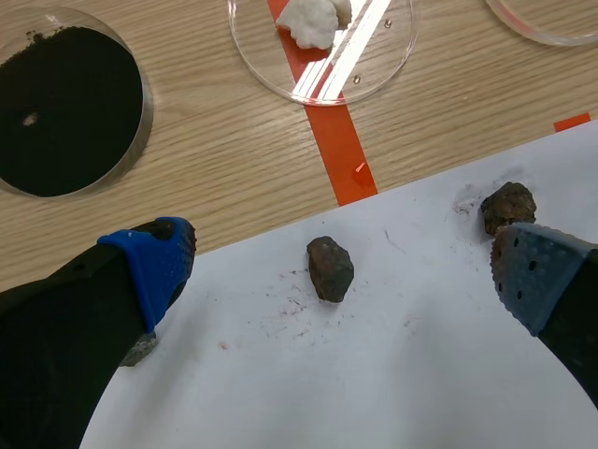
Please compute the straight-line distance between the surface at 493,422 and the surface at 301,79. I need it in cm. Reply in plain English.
The straight-line distance between the surface at 493,422 and the surface at 301,79 is 18.9 centimeters.
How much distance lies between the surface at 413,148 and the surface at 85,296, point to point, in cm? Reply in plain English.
From the surface at 413,148 to the surface at 85,296 it is 15.5 centimeters.
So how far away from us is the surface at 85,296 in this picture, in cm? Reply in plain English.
The surface at 85,296 sits 7.1 centimeters from the camera.
